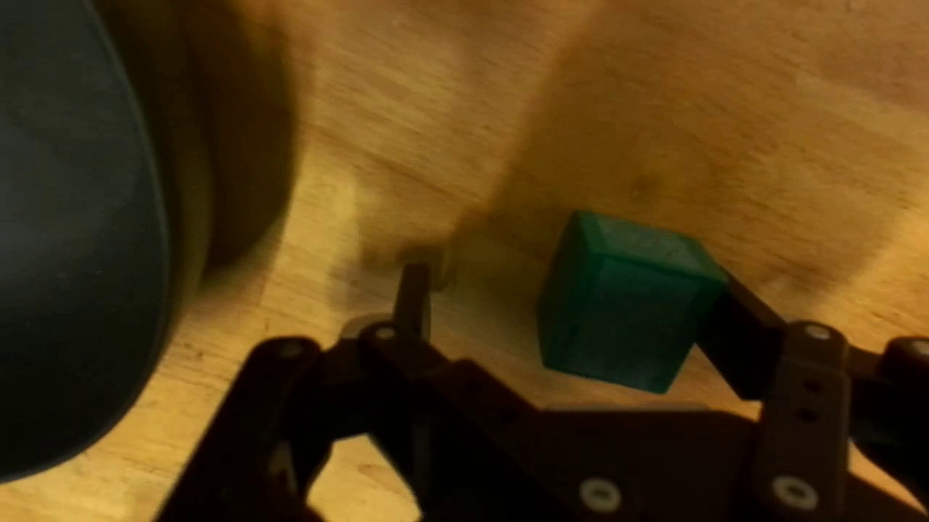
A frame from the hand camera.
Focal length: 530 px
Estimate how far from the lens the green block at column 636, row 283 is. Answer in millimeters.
130 mm, roughly.
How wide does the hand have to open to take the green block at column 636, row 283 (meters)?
Close to 0.042 m.
